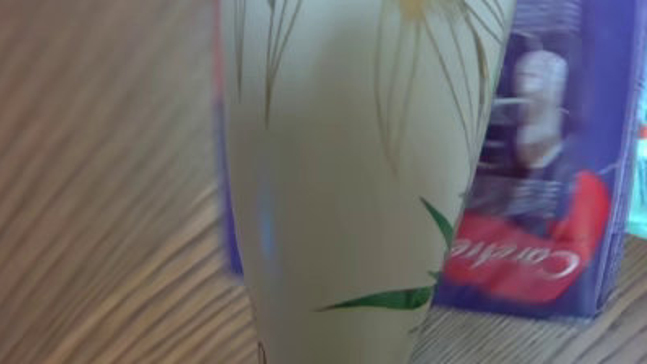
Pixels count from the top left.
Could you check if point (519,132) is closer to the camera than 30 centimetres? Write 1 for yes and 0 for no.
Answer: 1
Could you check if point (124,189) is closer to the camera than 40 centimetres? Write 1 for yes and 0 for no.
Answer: 1
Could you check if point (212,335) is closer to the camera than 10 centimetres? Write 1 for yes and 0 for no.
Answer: 0
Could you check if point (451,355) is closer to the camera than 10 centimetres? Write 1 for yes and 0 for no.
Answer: 0
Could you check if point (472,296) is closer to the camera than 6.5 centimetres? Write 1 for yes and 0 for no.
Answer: 0
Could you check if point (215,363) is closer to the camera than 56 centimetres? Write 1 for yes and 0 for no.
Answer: 1
